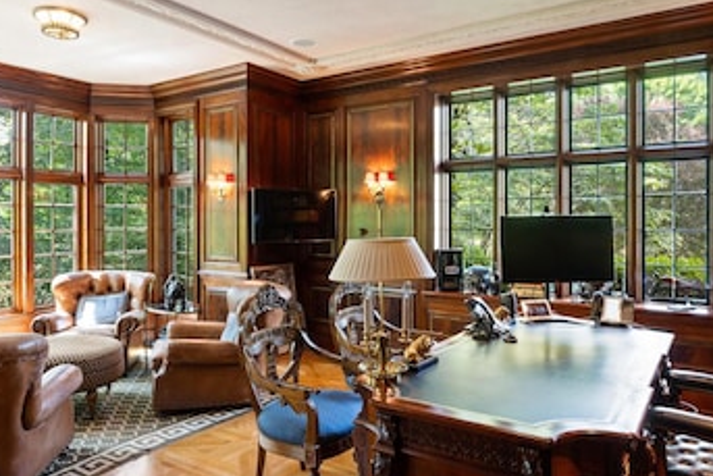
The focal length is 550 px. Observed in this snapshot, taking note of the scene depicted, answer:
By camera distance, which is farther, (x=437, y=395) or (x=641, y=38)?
(x=641, y=38)

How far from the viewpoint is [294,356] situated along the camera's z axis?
3.49 m

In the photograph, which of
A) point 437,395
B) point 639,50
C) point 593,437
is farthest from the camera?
point 639,50

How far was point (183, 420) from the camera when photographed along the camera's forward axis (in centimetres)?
402

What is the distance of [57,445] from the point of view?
10.5 feet

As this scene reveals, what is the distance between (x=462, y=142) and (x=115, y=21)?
331cm

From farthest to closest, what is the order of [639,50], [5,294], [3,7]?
[5,294] > [639,50] > [3,7]

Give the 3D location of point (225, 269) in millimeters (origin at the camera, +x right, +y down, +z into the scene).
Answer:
(-1424, 329, 5864)

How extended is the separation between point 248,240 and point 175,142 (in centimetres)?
171

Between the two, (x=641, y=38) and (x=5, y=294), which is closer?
(x=641, y=38)

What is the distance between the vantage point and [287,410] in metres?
2.92

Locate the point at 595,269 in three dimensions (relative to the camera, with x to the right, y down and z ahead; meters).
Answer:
(1.49, 0.19, 3.61)

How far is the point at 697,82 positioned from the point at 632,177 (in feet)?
2.80

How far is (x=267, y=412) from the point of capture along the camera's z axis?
9.56 feet

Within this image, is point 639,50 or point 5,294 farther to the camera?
point 5,294

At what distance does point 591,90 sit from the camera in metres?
4.92

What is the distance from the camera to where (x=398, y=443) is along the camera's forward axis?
1.94 m

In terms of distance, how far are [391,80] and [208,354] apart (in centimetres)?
330

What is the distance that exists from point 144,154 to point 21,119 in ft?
4.36

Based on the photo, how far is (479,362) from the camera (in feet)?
8.05

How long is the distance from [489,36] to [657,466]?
365 centimetres

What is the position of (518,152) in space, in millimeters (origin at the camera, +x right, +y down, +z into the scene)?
(1476, -795, 5231)

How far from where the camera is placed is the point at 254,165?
5656 millimetres
